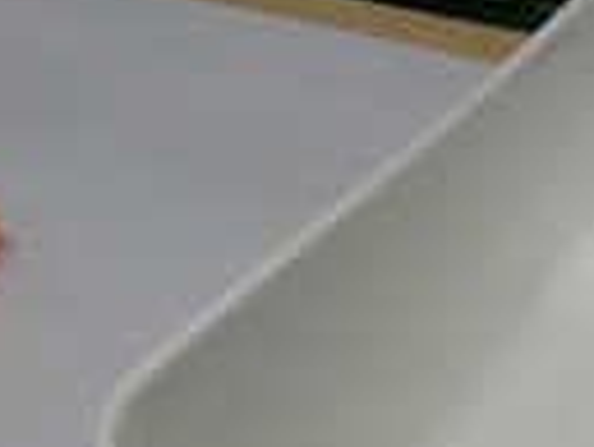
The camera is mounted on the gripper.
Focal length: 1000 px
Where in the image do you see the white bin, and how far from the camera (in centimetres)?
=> (338,264), 17.5 cm
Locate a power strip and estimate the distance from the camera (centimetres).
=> There isn't a power strip in this view.
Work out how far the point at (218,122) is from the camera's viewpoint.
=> Looks like 42.3 cm.
